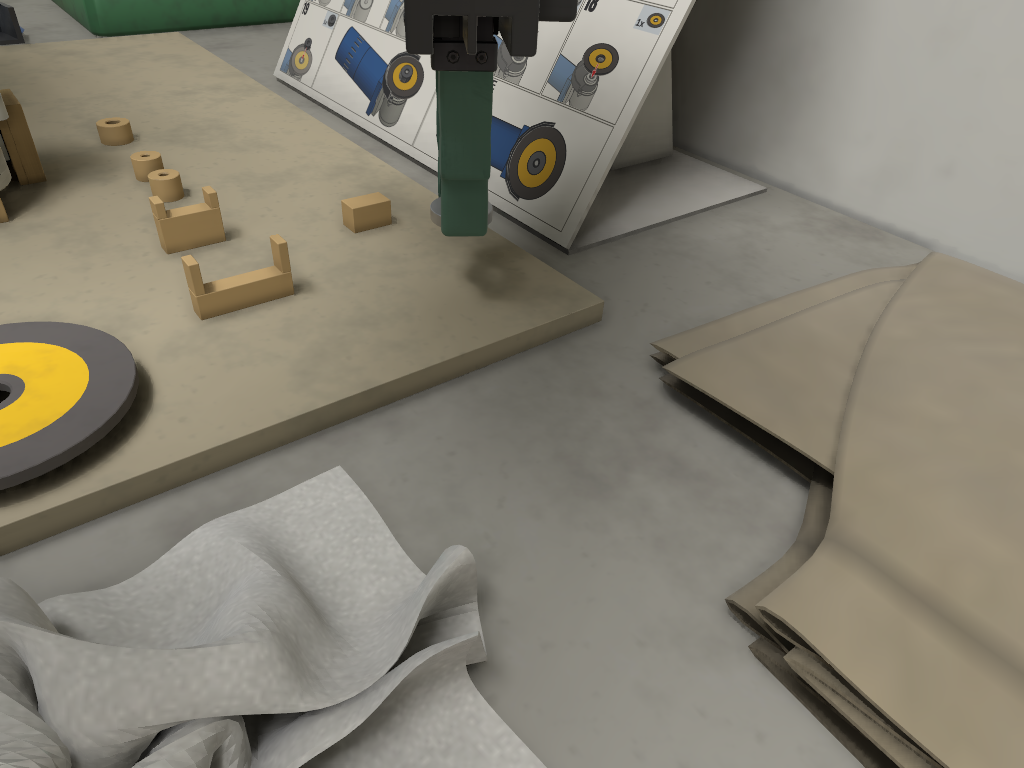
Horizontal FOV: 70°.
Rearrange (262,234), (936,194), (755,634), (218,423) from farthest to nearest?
(936,194) → (262,234) → (218,423) → (755,634)

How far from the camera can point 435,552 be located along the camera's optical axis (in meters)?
0.246

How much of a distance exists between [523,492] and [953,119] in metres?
0.363

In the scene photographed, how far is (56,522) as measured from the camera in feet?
0.790

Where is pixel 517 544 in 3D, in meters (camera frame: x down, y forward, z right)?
(0.055, 0.250, 0.002)

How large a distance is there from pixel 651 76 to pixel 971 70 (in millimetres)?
189

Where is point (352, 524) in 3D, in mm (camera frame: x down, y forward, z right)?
(49, 251, -55)

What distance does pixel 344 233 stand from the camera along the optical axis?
0.408 m

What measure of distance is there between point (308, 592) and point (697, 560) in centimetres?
12.9

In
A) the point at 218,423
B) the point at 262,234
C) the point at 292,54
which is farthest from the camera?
the point at 292,54

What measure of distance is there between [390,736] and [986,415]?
0.243 meters

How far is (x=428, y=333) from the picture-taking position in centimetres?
33.1

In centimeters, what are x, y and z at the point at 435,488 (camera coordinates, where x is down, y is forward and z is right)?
(3.9, 27.0, -2.8)

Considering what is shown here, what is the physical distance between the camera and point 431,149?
0.515m

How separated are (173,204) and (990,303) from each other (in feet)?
1.438

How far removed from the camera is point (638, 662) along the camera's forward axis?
217mm

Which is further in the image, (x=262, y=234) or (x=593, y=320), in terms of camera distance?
(x=262, y=234)

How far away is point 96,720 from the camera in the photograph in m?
0.157

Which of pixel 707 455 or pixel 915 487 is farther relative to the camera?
pixel 707 455

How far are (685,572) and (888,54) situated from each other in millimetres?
379

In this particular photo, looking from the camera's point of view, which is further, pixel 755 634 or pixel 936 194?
pixel 936 194

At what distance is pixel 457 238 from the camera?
41.1cm

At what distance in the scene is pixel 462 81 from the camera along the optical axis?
28.7 centimetres
